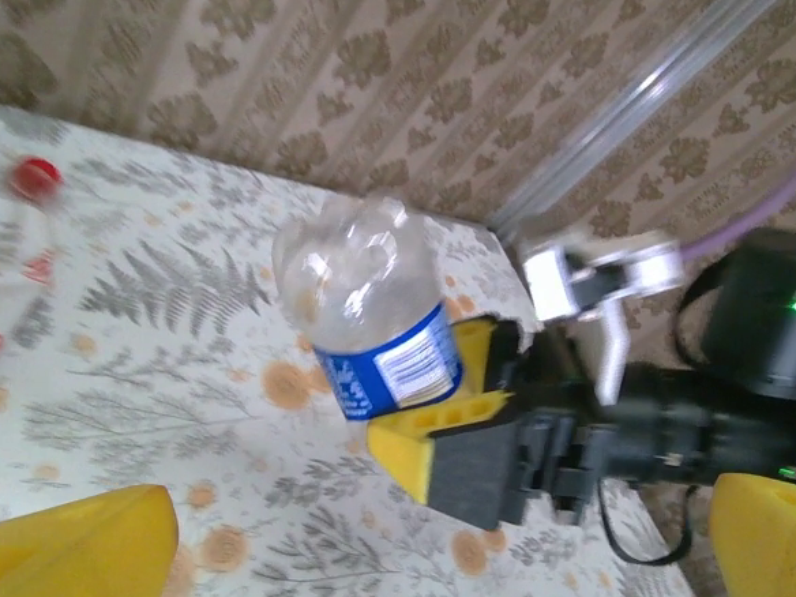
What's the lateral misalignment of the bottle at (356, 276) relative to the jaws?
3.0 centimetres left
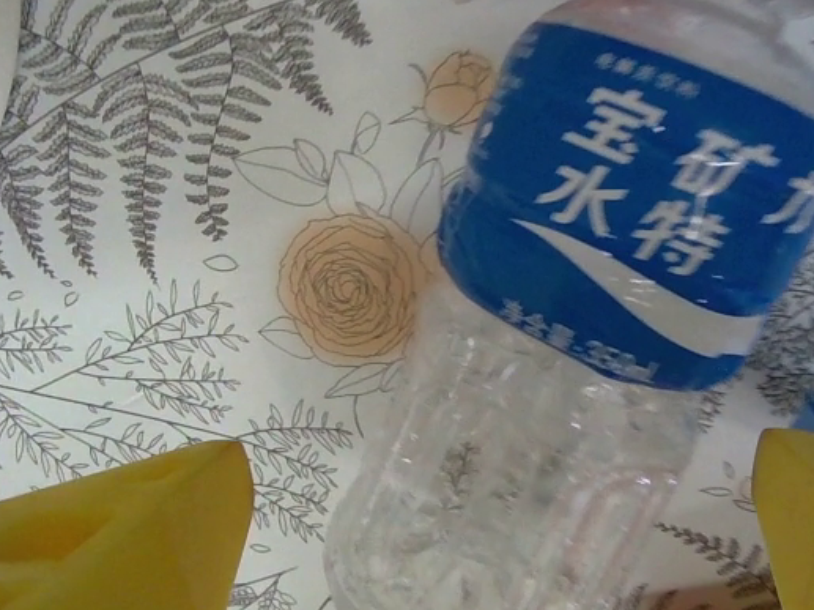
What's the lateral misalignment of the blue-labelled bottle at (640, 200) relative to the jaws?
2.0 centimetres right
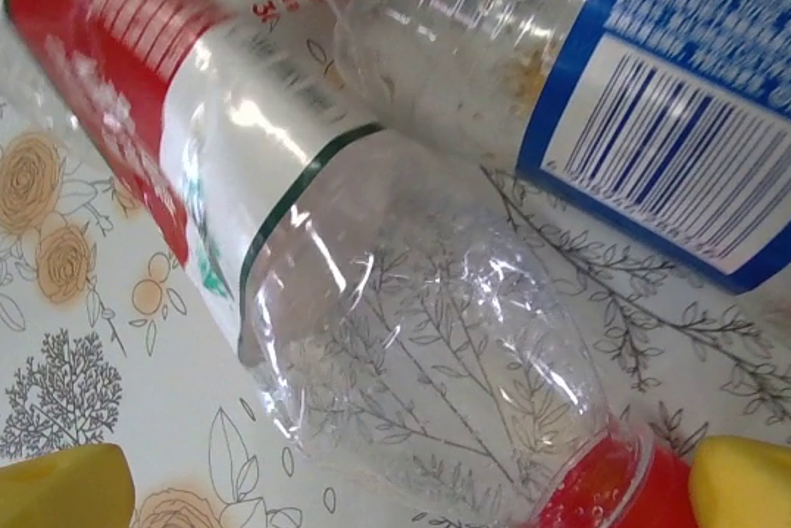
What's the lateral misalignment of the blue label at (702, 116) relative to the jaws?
3.7 centimetres right
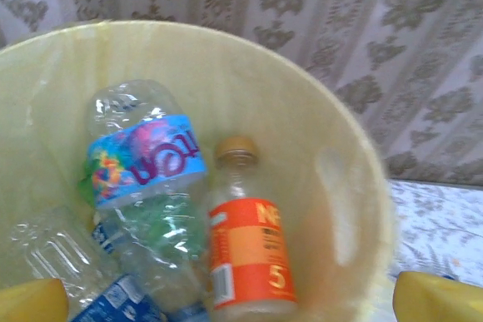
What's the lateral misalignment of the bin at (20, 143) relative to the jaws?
15.6 centimetres left
